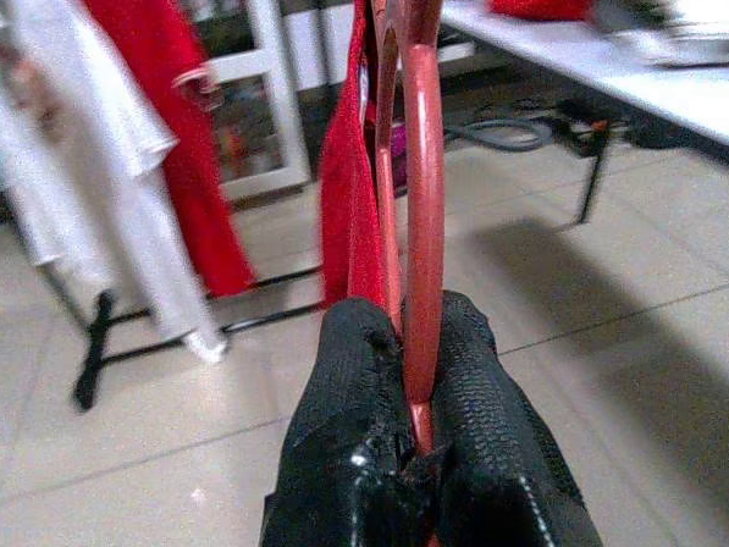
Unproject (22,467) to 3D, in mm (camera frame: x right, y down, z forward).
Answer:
(-651, 368, 927)

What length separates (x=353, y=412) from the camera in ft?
0.198

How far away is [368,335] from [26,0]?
2.855ft

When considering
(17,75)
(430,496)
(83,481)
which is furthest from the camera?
(83,481)

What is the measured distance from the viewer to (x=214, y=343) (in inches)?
41.44

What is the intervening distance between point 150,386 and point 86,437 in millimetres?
148

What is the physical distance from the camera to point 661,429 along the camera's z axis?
0.857 m

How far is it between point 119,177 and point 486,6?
65.0 centimetres

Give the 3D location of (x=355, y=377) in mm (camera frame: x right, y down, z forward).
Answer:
(-1, 14, 65)

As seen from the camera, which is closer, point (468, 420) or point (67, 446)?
point (468, 420)

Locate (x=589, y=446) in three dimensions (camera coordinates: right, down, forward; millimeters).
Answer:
(386, 297, 850)

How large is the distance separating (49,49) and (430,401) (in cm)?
88.1

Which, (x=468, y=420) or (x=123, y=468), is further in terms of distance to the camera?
(x=123, y=468)

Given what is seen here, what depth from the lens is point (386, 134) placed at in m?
0.145

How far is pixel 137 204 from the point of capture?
86.7 centimetres

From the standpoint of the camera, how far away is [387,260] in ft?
0.394

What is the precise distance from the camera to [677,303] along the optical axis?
1.046 metres

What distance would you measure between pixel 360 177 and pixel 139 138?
0.718 meters

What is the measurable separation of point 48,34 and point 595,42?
73.6 centimetres

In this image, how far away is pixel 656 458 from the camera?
82.7 centimetres

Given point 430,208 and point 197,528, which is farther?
point 197,528

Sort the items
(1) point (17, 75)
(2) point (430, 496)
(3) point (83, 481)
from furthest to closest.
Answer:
1. (3) point (83, 481)
2. (1) point (17, 75)
3. (2) point (430, 496)

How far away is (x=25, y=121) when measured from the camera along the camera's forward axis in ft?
2.516
